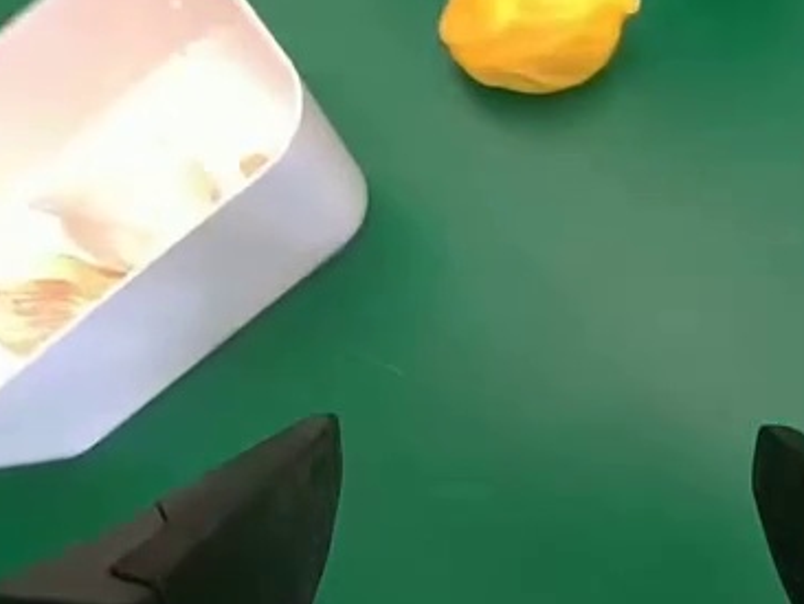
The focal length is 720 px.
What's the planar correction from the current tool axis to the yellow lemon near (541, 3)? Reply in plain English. The in-plane displacement from the gripper axis to the yellow lemon near (541, 3) amounts to 0.7 centimetres to the right and 7.2 centimetres up.
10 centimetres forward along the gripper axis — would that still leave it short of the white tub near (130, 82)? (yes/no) yes
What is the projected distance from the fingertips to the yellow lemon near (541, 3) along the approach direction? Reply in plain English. The remaining forward travel before the fingers are even with the yellow lemon near (541, 3) is 16.5 centimetres.
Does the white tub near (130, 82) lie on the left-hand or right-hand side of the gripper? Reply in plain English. In the photo, the white tub near (130, 82) is found to the left of the gripper.
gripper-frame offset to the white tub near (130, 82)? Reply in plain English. In the end effector's own frame, reaching the white tub near (130, 82) takes a move of 16.7 centimetres to the left, 4.6 centimetres up and 23.0 centimetres forward.
